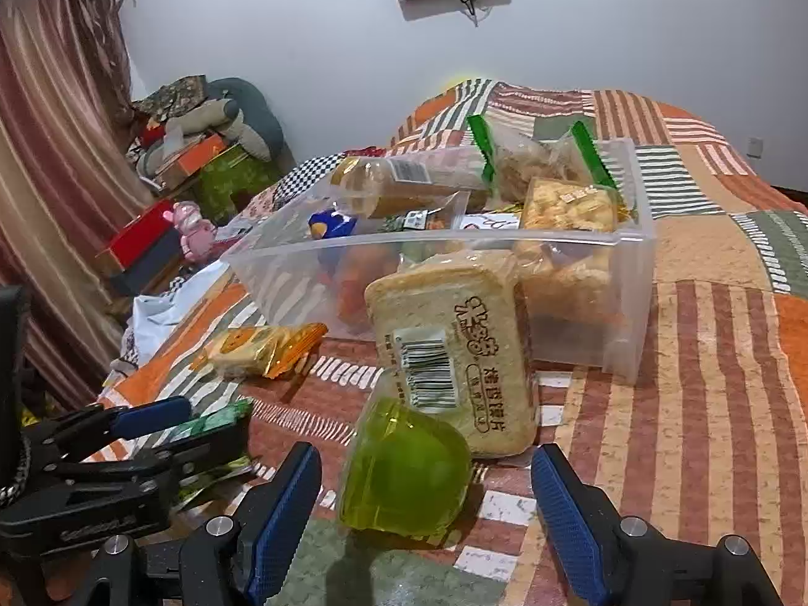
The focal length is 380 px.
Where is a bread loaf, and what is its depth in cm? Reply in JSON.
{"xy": [450, 328], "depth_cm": 12.7}
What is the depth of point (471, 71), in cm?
116.6
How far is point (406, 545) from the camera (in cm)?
12.6
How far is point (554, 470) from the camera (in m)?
0.097
